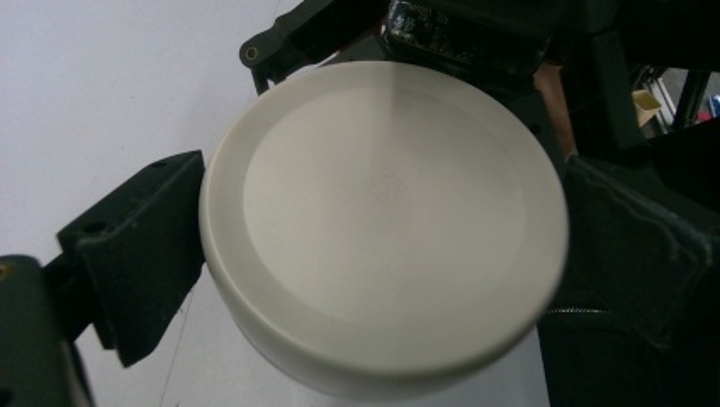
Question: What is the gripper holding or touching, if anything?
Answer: A round off-white object

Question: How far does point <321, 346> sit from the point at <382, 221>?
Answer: About 2.8 cm.

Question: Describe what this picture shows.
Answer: A round, off-white object with a smooth flat face fills the middle of the view, with dark gripper fingers on its left and right. A plain pale surface lies behind it on the left. Dark mechanical parts fill much of the right side, with a bit of cluttered background at the far right.

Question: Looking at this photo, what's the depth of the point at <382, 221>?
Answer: About 7.7 cm.

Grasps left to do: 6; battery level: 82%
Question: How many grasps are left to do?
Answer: There are 6 grasps left to do.

